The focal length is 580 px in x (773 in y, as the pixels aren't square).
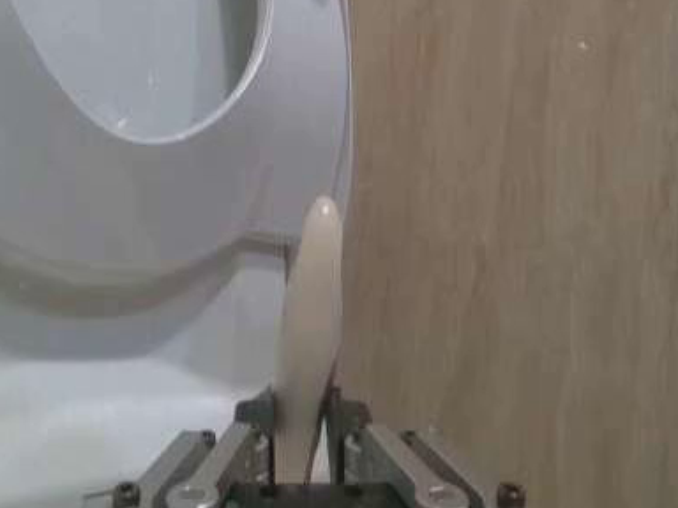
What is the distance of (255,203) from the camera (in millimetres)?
406

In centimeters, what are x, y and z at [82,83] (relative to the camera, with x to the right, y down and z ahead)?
(-17.4, -8.6, 36.8)

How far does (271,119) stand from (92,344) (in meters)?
0.167

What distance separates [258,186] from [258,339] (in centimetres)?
8.5

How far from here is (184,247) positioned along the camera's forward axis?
1.213 ft

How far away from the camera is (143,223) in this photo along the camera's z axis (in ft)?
1.127

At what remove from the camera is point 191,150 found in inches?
14.14

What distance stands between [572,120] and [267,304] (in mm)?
434

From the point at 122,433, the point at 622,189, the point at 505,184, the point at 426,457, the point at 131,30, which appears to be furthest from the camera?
the point at 505,184

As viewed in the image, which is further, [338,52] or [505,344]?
[505,344]

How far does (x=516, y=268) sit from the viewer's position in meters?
0.708

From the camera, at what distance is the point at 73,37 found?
0.368 metres

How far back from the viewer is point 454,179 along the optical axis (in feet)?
2.518

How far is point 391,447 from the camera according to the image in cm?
15.0

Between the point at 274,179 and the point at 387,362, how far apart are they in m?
0.439

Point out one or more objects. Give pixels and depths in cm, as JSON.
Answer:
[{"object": "thin white stick toilet brush", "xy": [309, 321], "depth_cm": 19.0}]

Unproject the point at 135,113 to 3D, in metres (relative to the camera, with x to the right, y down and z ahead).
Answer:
(-0.147, -0.076, 0.397)

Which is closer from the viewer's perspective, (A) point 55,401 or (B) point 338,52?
(A) point 55,401
